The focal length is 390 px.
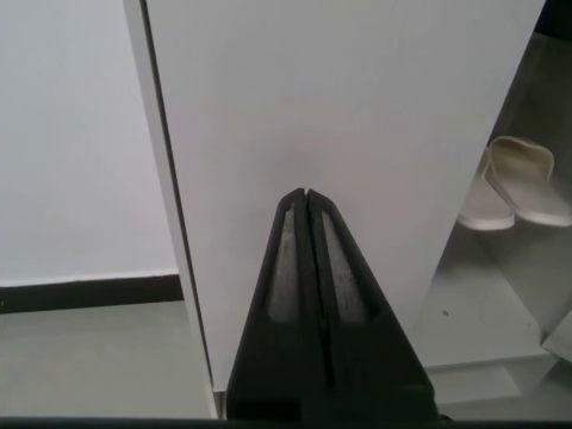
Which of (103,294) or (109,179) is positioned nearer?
(109,179)

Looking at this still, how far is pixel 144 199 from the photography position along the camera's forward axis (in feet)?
2.062

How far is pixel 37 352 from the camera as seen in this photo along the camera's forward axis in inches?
26.96

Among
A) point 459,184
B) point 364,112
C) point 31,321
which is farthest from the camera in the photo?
point 31,321

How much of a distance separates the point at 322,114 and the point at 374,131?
43 millimetres

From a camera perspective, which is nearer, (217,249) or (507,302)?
(217,249)

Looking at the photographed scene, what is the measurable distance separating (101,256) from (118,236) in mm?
61

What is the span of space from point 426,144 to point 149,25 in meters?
0.204

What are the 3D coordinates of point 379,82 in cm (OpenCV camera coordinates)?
(6.1, -8.6, 25.8)

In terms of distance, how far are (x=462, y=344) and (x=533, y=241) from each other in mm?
193

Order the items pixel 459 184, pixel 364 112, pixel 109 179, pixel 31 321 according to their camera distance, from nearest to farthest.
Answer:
pixel 364 112 → pixel 459 184 → pixel 109 179 → pixel 31 321

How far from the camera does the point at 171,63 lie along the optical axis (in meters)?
0.224

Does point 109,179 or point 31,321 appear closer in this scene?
point 109,179

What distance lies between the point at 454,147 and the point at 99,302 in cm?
69.4

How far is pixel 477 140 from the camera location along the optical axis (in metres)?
0.302

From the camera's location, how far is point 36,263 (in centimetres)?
68.4

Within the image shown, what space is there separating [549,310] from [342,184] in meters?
0.464

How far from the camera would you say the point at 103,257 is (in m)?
0.695

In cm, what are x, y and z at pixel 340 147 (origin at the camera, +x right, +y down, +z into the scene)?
(3.9, -4.8, 28.4)

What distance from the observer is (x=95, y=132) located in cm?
54.6

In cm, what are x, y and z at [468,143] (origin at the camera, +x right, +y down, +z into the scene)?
(13.9, -5.4, 30.2)

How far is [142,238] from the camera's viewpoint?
0.679 meters

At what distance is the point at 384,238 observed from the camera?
35.2cm
